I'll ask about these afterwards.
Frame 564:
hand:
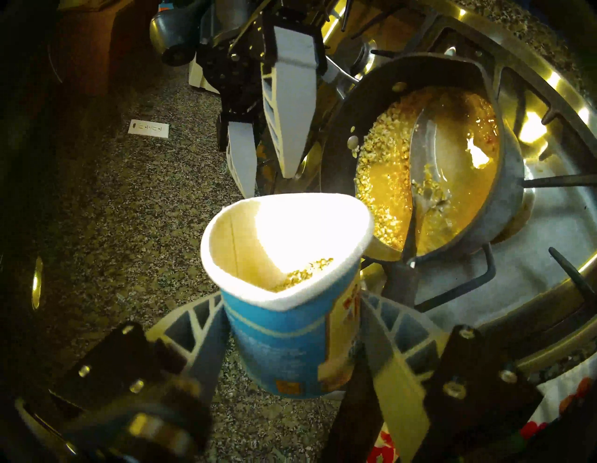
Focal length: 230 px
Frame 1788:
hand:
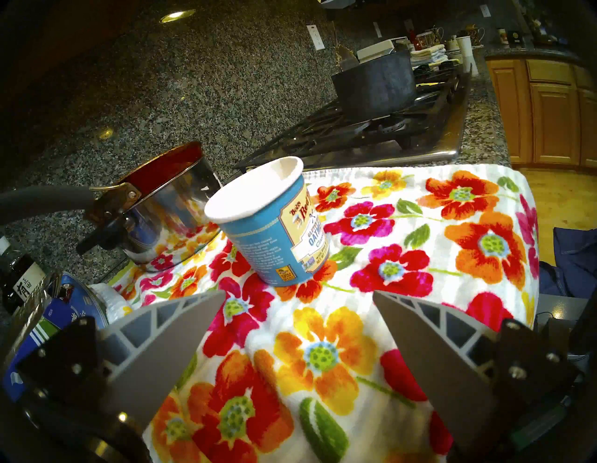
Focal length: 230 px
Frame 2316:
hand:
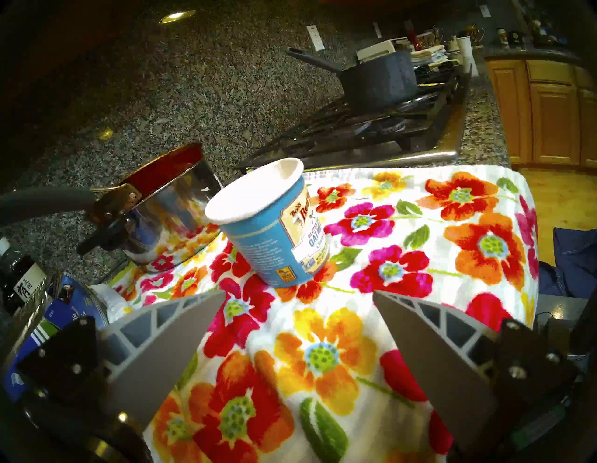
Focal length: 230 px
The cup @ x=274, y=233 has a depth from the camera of 16cm.
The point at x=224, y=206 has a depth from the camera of 19cm.
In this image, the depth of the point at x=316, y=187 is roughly 32cm.
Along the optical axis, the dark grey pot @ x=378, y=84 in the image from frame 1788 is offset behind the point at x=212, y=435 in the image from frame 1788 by 24cm.
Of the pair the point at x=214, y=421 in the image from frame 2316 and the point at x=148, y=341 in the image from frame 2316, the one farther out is the point at x=214, y=421 in the image from frame 2316.
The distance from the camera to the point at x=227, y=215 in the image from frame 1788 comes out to 15cm.
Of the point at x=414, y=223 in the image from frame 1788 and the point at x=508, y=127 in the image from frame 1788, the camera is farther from the point at x=508, y=127 in the image from frame 1788.
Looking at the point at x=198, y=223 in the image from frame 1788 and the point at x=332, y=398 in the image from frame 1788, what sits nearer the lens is the point at x=332, y=398 in the image from frame 1788.
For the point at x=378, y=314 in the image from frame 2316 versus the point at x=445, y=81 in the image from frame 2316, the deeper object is the point at x=445, y=81 in the image from frame 2316.
